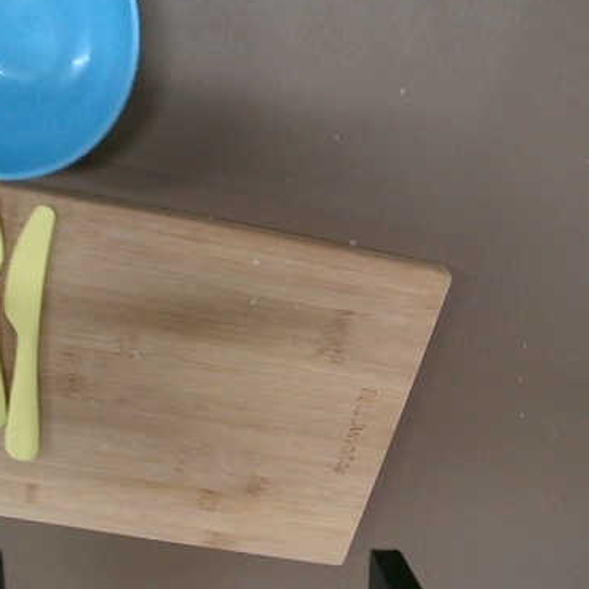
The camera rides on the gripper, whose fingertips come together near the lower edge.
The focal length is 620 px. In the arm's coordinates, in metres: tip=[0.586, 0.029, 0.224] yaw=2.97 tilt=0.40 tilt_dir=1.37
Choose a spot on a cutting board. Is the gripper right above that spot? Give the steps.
Cutting board: at (192, 372)
Spot straight below the gripper: (211, 262)
Error right in the picture ≈ -0.014 m
Error up in the picture ≈ -0.072 m
Picture right, in the arm's axes = (cos(yaw), sin(yaw)) = (cos(2.97), sin(2.97)) = (-0.985, 0.171)
Picture up, in the arm's axes = (-sin(yaw), cos(yaw)) = (-0.171, -0.985)
Move = error right * picture right + error up * picture up = -0.014 * (-0.985, 0.171) + (-0.072) * (-0.171, -0.985) = (0.026, 0.069) m
New position = tip + move = (0.586, 0.029) + (0.026, 0.069) = (0.612, 0.098) m
Distance to move = sqrt(0.026^2 + 0.069^2) = 0.074 m
Lined up (within 0.02 m)? 0.074 >= 0.02, so no
